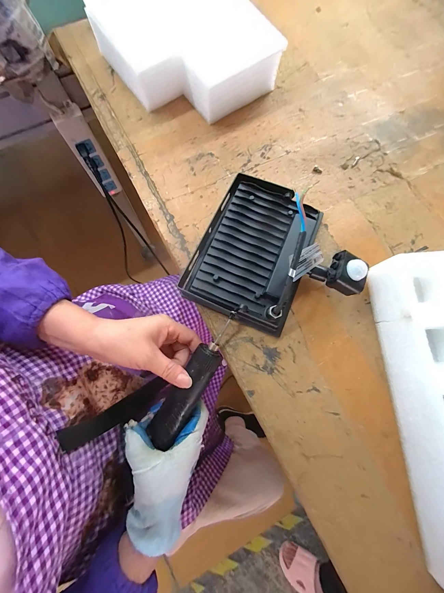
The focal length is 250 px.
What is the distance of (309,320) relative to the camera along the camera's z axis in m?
0.308

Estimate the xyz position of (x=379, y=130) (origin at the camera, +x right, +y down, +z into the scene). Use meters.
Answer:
(0.245, -0.258, 0.383)

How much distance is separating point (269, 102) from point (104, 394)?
0.500 m

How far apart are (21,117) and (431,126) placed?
748 mm

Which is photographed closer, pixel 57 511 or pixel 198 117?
pixel 57 511

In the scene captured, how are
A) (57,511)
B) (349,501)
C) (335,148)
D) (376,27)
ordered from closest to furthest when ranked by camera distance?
1. (57,511)
2. (349,501)
3. (335,148)
4. (376,27)

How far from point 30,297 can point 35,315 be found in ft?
0.062

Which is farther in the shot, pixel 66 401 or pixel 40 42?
pixel 40 42

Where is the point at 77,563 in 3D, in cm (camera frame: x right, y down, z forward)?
(-18.4, 33.9, 31.3)

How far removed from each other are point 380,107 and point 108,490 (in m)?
0.677

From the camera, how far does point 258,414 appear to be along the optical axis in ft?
0.940

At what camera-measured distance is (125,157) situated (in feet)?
1.155

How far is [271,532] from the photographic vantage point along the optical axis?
94.8cm

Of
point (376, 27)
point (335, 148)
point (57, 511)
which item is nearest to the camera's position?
point (57, 511)

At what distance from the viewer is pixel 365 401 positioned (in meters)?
0.284

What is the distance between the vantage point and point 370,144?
37.7 cm

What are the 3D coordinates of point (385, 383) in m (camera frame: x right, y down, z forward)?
(0.195, 0.104, 0.293)

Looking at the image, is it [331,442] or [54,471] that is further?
[331,442]

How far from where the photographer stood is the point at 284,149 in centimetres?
36.7

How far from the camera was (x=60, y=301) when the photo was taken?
0.884 ft

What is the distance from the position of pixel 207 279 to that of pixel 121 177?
29.67 inches

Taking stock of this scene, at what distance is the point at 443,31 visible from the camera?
1.460 feet

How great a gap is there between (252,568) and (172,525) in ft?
3.351
